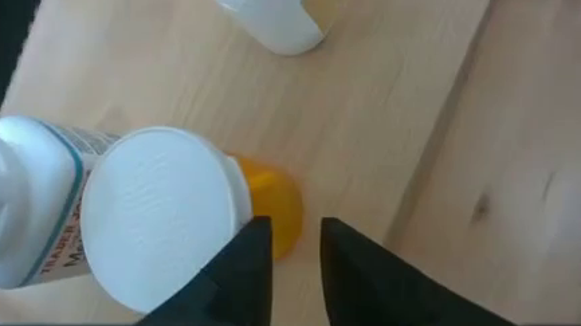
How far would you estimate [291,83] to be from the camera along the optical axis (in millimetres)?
165

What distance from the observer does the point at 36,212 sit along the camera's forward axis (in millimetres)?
117

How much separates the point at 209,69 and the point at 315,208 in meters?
0.072

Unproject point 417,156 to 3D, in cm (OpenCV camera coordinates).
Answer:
(4.3, -0.2, 15.1)

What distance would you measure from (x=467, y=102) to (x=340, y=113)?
6.26 inches

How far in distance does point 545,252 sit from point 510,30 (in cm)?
13.8

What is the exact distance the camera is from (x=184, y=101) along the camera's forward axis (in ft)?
0.587

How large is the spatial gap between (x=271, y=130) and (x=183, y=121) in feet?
0.130

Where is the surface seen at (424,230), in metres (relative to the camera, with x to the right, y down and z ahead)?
(0.085, 0.043, 0.287)

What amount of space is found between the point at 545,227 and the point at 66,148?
0.262 meters

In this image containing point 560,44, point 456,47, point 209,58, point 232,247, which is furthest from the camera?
point 560,44

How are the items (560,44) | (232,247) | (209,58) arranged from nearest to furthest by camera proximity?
(232,247) < (209,58) < (560,44)

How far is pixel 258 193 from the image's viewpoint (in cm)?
13.9

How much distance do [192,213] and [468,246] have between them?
228mm

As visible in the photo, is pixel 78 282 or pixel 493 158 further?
pixel 493 158

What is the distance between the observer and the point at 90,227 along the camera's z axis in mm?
104

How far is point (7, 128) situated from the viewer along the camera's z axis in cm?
12.4

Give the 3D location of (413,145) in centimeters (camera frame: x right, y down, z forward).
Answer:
(4.2, -0.6, 15.2)

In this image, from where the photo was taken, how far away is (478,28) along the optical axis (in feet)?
0.490

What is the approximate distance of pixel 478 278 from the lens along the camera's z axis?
27.6 cm

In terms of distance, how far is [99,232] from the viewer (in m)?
0.103

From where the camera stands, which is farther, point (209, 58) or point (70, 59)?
point (70, 59)
